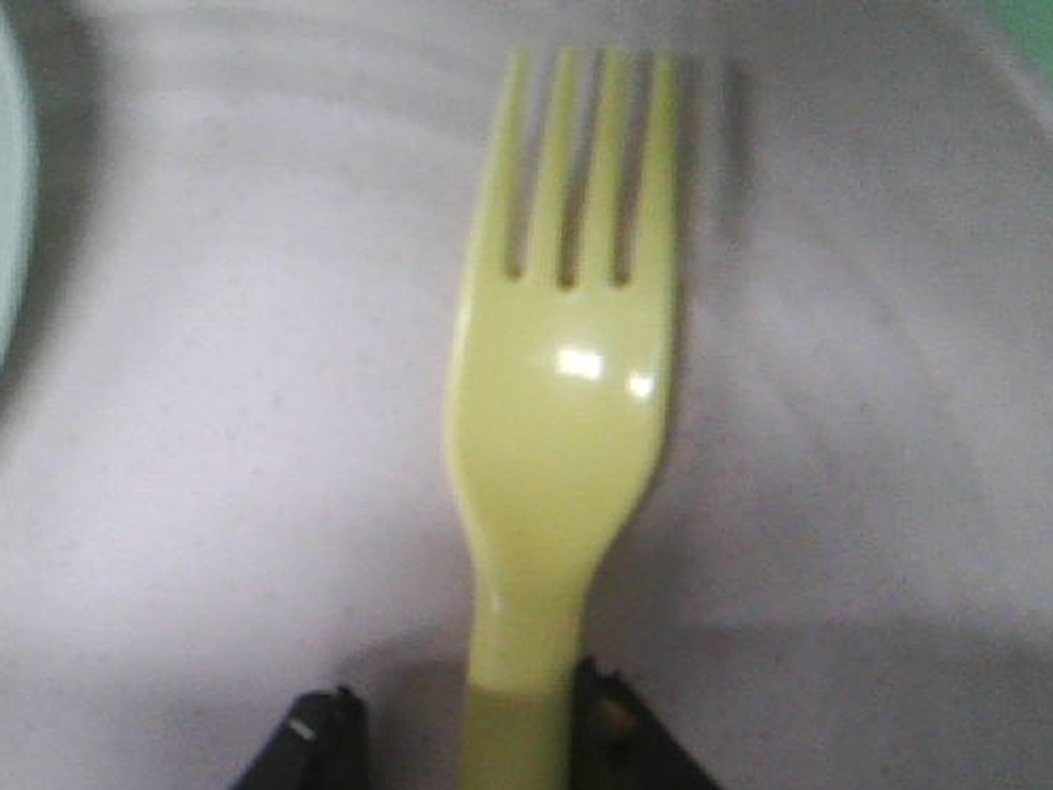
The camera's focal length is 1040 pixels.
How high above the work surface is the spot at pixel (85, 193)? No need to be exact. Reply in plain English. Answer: Its height is 0 cm.
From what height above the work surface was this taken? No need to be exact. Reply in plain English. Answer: It's 12 cm up.
